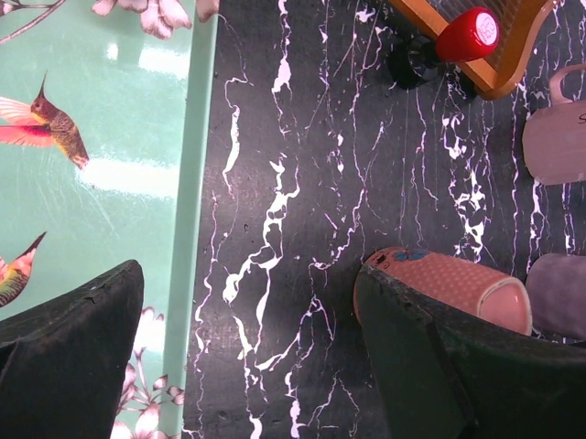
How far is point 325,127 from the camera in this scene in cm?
31.8

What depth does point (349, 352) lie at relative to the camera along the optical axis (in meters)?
0.328

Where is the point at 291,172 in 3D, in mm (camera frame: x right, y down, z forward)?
(-2, -36, 302)

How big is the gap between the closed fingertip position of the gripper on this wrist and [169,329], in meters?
0.130

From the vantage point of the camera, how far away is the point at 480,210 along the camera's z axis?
408mm

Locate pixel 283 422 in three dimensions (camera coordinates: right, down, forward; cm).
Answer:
(-0.8, 15.3, 29.7)

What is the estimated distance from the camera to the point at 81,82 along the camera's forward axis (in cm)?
22.6

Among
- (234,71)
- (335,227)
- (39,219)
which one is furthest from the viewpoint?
(335,227)

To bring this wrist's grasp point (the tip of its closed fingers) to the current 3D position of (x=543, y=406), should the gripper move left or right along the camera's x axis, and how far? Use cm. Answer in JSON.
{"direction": "right", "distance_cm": 5.2}

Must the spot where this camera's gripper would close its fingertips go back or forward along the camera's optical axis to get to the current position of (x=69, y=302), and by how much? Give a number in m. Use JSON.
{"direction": "back", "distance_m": 0.053}

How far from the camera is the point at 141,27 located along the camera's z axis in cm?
24.4

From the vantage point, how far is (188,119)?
10.09 inches

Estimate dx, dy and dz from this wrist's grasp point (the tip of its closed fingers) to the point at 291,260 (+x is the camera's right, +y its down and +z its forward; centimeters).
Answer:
(1.5, 1.2, 15.3)

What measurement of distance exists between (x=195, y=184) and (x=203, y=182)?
1.7 cm

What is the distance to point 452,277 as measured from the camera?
273 millimetres

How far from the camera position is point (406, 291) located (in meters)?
0.114

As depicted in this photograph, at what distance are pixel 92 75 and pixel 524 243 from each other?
439 millimetres

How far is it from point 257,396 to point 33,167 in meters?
0.214

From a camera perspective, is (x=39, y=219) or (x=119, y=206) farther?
(x=119, y=206)

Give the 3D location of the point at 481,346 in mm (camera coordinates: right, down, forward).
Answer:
(34, 23, 75)

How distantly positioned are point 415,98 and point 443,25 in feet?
0.203

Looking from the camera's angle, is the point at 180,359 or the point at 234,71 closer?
the point at 180,359

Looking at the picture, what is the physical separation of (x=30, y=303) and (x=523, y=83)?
0.497 meters

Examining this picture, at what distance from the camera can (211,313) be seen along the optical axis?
27.0cm

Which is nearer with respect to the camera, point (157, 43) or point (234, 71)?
point (157, 43)

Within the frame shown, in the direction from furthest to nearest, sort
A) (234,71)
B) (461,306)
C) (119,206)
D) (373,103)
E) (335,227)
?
1. (373,103)
2. (335,227)
3. (234,71)
4. (461,306)
5. (119,206)
